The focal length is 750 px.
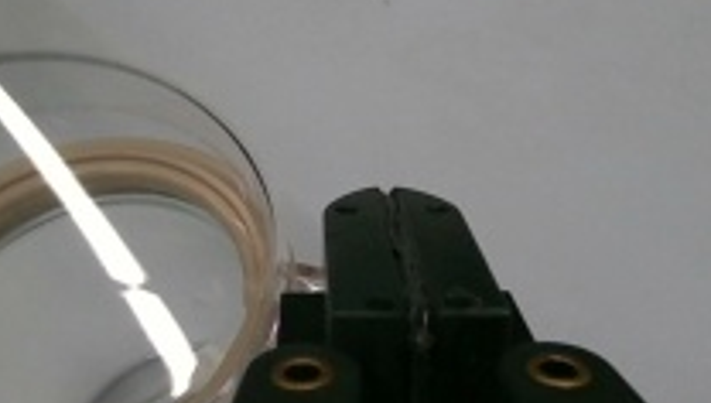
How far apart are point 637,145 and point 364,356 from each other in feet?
0.702

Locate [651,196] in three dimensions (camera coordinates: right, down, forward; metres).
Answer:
(0.098, -0.002, 0.251)

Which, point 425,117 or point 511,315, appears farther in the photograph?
point 425,117

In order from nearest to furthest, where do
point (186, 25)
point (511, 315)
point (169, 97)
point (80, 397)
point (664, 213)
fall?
point (511, 315), point (80, 397), point (664, 213), point (169, 97), point (186, 25)

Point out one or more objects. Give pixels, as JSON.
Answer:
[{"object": "round glass lid", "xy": [22, 251]}]

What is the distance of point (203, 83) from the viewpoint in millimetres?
294

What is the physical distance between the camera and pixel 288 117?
0.280 metres

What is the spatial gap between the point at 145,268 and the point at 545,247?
130 millimetres

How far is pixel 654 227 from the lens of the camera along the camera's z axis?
24.4 cm

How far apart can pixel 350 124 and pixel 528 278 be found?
8.7 cm

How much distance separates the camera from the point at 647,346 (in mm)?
218

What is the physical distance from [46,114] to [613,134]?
8.45 inches

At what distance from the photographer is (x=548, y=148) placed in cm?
26.5

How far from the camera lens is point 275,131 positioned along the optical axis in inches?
10.87

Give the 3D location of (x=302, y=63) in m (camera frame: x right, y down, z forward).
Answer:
(-0.022, -0.056, 0.298)

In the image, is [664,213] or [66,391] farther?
[664,213]

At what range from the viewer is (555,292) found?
9.07 inches

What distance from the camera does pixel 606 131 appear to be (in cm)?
26.9
